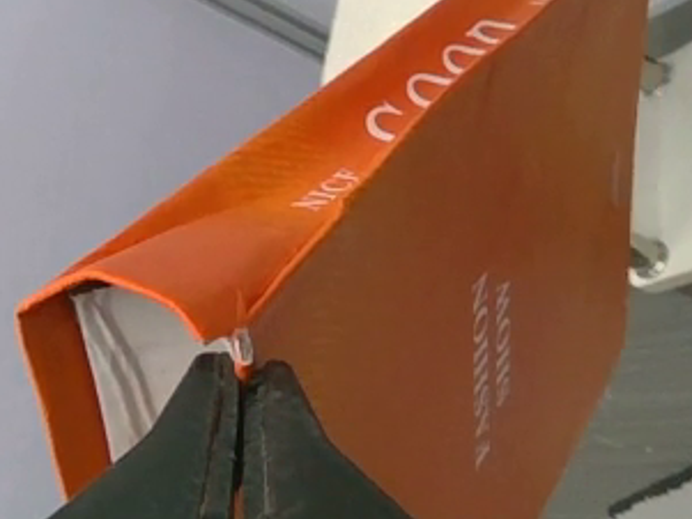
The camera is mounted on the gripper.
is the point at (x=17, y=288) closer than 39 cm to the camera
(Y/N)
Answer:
N
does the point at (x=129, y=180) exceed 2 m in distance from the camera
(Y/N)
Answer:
N
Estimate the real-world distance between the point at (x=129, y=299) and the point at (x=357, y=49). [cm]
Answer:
About 49 cm apart.
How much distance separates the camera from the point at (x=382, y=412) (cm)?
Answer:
Somewhere near 17 cm.
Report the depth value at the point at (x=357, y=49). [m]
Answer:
Roughly 0.62 m from the viewpoint.
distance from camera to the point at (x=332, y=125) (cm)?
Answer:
I'd say 18 cm.
